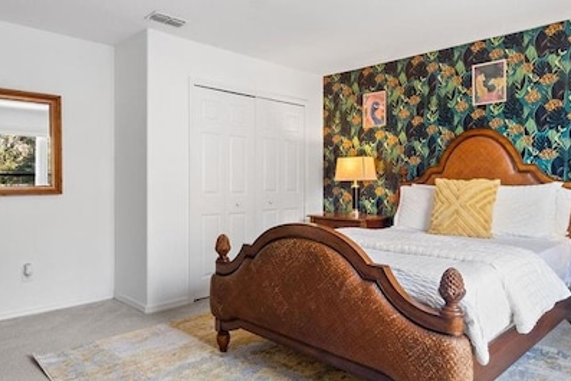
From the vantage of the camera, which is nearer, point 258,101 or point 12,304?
point 12,304

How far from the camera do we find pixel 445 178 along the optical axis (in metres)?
3.75

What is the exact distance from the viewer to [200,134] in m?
4.11

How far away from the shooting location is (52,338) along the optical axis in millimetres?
3238

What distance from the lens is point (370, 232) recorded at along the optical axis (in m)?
3.40

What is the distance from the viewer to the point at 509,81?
3.51 meters

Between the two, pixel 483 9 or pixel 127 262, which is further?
pixel 127 262

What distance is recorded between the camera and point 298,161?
4988 millimetres

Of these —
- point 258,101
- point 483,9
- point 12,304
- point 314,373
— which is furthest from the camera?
point 258,101

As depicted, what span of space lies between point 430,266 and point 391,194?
7.65ft

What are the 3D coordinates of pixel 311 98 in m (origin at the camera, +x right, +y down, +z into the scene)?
(0.32, -1.09, 5.12)

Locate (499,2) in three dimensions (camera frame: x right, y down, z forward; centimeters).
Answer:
(150, -132, 288)

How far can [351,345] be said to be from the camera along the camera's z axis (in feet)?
6.69

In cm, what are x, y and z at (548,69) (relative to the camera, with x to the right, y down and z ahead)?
(211, -97, 329)

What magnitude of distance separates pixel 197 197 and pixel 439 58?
2618 mm

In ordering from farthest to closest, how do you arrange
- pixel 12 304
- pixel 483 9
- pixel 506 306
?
pixel 12 304 > pixel 483 9 > pixel 506 306

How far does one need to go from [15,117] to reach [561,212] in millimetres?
4299

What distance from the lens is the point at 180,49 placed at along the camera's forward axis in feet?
12.9

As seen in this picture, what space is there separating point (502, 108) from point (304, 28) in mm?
1814

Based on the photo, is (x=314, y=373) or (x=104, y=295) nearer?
(x=314, y=373)

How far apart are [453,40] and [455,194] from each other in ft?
4.77

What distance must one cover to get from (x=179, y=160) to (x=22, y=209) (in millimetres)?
1280

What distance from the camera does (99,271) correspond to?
4208mm
